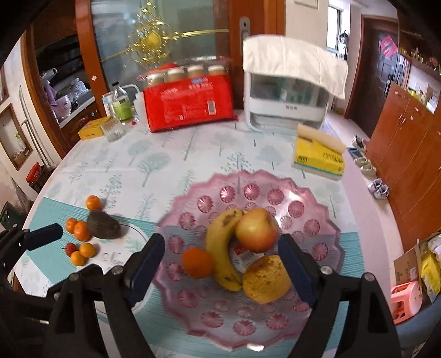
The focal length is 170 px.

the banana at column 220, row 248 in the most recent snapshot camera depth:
23.9 cm
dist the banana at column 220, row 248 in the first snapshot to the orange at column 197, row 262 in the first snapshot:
4.8 cm
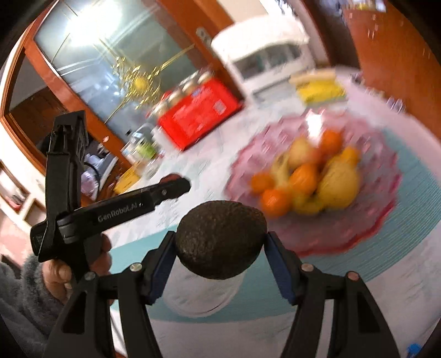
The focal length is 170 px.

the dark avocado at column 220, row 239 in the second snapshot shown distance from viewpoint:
9.1 cm
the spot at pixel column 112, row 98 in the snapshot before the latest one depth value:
53.2 cm
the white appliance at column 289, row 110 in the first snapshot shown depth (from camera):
40.4 cm
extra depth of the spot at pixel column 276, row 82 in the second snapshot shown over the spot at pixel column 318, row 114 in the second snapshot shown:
18.2 cm
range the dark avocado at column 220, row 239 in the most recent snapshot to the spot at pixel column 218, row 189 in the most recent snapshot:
30.2 cm
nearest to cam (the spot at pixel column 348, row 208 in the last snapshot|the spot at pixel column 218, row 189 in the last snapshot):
The spot at pixel column 348, row 208 in the last snapshot
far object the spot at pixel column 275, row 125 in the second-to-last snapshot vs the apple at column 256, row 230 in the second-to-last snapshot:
The spot at pixel column 275, row 125 in the second-to-last snapshot
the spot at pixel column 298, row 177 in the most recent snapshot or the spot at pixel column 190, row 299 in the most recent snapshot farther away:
The spot at pixel column 190, row 299 in the most recent snapshot
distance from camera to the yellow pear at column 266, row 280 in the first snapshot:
18.1 cm
